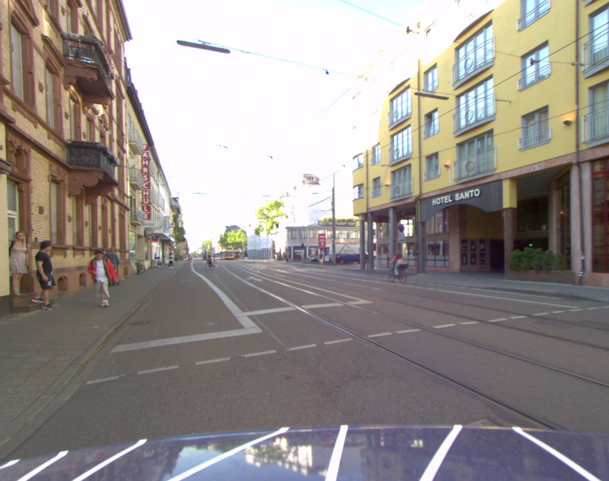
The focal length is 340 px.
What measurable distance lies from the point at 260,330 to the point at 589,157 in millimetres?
13429

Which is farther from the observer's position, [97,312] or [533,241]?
[533,241]

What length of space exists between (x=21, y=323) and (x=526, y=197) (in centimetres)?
2422

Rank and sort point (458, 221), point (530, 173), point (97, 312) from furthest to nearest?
point (458, 221) > point (530, 173) > point (97, 312)

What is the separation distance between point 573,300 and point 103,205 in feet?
69.1

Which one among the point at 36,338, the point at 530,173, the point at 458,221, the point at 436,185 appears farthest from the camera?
the point at 458,221

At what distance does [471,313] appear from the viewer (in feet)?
27.0

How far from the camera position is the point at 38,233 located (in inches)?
433

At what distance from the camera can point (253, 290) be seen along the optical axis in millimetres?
15612

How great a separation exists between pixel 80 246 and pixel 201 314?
7.95m

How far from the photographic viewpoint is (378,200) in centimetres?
2690

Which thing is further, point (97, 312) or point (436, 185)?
point (436, 185)

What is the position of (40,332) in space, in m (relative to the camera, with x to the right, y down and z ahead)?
(-5.40, 1.94, 7.69)

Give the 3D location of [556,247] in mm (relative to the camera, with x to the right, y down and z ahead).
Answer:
(12170, 337, 14686)

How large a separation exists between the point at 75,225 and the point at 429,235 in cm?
2141

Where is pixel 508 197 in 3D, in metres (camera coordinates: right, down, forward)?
(9.91, -2.08, 15.11)

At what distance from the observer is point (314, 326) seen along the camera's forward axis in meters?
7.53

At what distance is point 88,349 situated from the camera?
6.50 metres

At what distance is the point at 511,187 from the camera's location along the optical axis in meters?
15.1

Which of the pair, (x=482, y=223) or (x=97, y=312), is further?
(x=482, y=223)

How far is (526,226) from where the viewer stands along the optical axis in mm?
20764

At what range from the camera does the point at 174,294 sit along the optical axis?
15.7 m

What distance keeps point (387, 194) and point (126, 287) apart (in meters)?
18.1
